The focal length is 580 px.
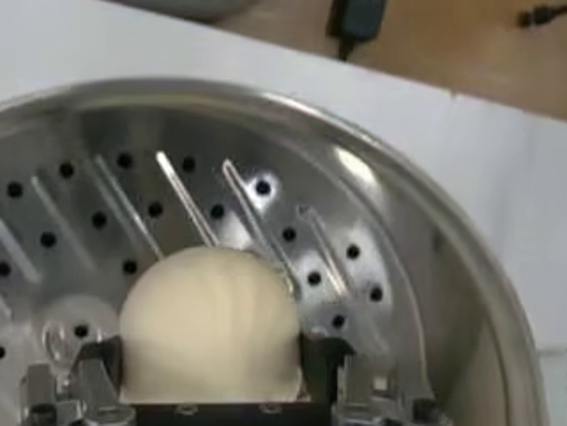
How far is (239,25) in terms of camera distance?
1.120 meters

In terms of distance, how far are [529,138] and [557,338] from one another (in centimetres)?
17.0

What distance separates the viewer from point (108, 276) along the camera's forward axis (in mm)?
246

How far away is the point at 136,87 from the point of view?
17.1cm

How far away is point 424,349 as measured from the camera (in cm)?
29.5

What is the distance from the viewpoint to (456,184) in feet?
1.552

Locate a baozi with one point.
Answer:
(207, 322)

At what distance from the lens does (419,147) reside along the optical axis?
0.458 meters

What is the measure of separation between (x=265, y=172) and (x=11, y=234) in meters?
0.113

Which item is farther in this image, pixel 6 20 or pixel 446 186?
pixel 446 186

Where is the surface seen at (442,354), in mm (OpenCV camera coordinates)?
(72, 66, 285)

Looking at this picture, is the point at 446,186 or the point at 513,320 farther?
the point at 446,186

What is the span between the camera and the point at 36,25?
0.356 metres

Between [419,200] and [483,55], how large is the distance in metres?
1.197

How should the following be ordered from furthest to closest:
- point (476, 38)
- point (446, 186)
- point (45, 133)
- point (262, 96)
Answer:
point (476, 38) → point (446, 186) → point (45, 133) → point (262, 96)

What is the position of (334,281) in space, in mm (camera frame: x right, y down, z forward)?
(23, 32, 282)

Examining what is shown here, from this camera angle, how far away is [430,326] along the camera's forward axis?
0.945 feet

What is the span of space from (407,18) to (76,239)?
1.125 meters
